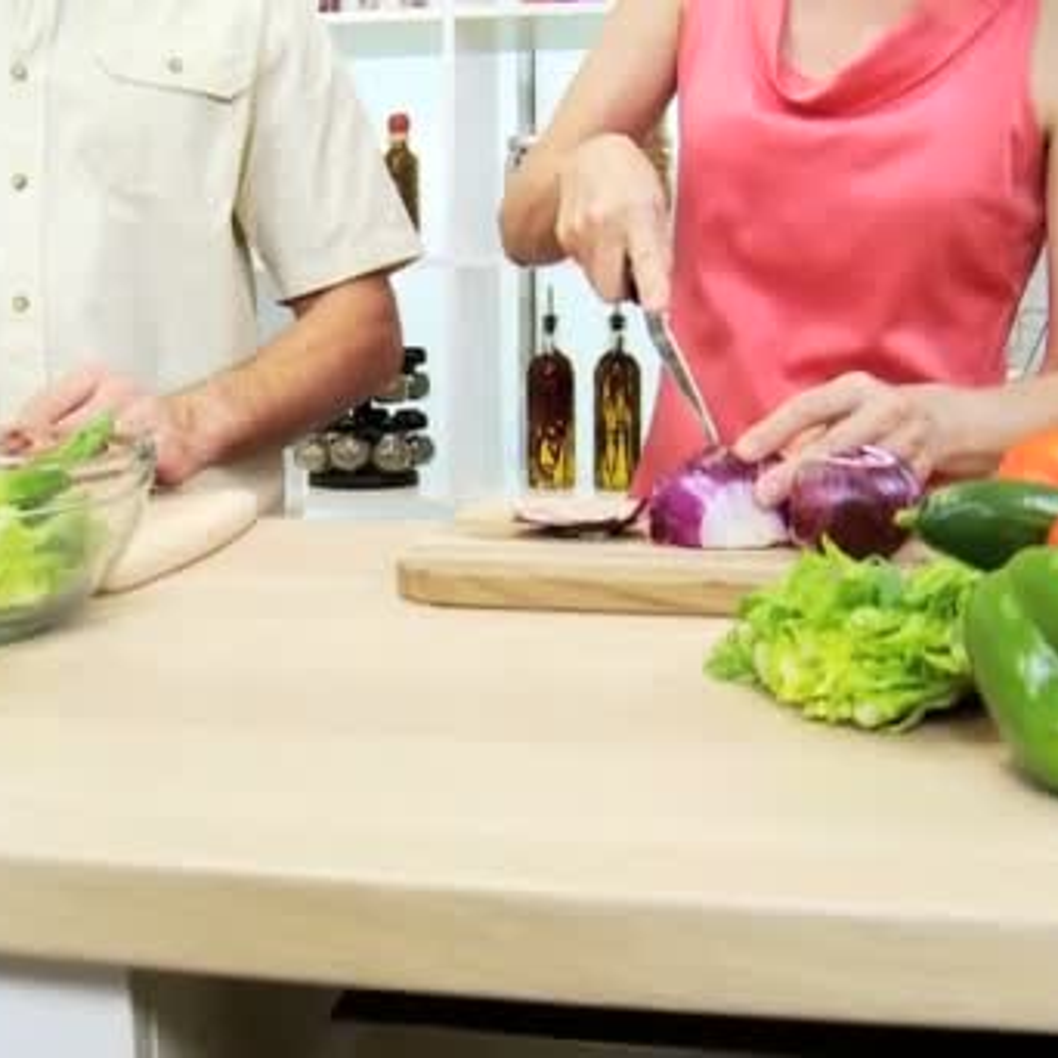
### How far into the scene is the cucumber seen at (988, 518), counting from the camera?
about 1.14 meters

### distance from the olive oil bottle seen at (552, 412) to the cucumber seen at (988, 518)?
about 2.04 meters

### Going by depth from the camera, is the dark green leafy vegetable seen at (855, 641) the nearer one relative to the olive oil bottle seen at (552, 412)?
yep

